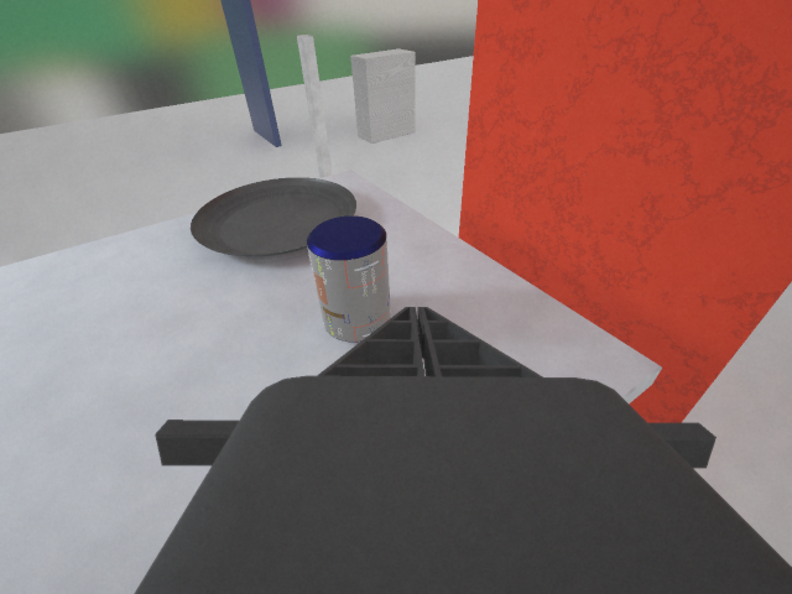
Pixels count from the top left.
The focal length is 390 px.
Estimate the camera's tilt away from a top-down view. 50 deg
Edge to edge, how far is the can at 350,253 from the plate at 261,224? 10 cm
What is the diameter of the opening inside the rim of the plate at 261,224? 24 cm
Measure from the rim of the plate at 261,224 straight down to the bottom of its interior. 2 cm
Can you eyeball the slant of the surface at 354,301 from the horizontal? 90 deg
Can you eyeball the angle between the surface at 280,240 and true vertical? 90 deg
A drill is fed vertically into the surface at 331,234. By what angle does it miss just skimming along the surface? 90 deg
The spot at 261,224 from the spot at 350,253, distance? 31 cm
